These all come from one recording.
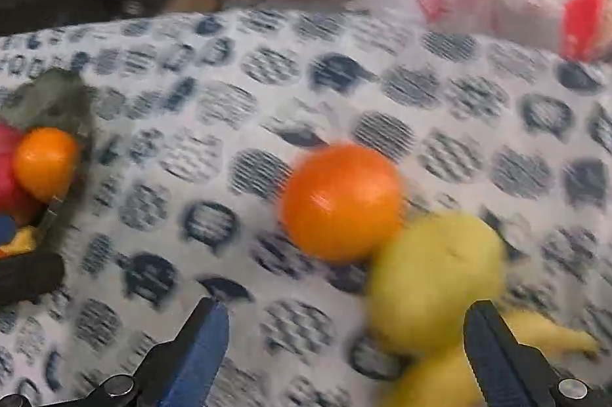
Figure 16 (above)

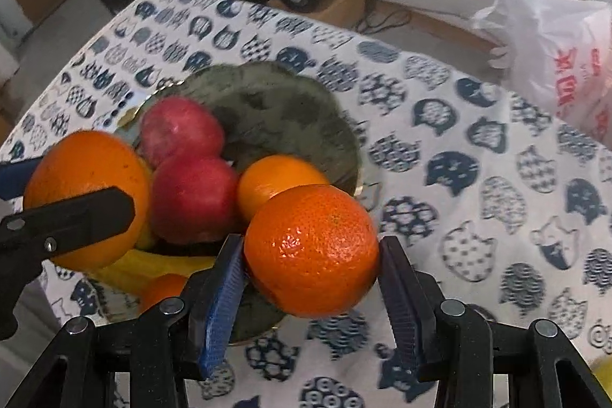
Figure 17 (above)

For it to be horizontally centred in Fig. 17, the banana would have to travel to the right.
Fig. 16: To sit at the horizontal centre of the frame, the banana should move left.
